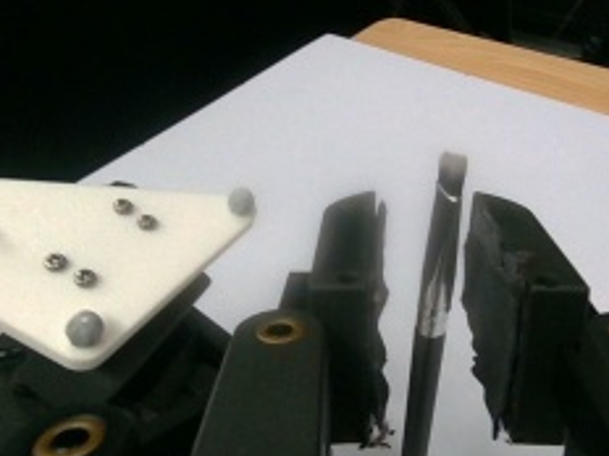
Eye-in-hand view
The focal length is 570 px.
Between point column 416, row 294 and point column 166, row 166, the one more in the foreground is point column 416, row 294.
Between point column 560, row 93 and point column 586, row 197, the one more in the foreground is point column 586, row 197.
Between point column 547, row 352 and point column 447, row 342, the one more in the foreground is point column 547, row 352.
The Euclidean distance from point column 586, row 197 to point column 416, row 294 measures 14.1 cm.
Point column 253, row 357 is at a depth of 6.8 cm.
